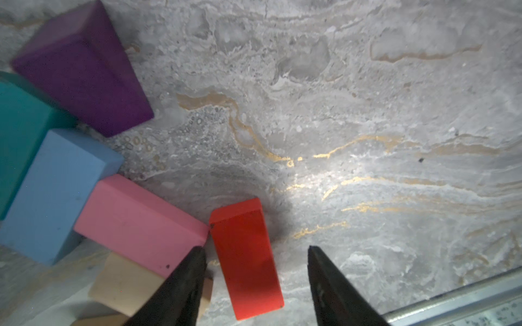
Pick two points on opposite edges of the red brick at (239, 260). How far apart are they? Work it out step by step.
True size ≈ 2.9 cm
Edge pixels: (220, 266), (272, 252)
Apparent size = √((272 - 220)² + (266 - 252)²) = 54 px
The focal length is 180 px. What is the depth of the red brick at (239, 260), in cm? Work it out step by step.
Depth = focal length × true size / apparent size = 180 × 2.9 / 54 = 9.7 cm
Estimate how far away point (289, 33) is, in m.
0.099
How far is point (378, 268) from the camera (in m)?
0.126
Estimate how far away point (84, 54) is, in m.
0.072
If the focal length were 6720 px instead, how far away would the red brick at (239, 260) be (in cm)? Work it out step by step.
Depth = focal length × true size / apparent size = 6720 × 2.9 / 54 = 360.9 cm
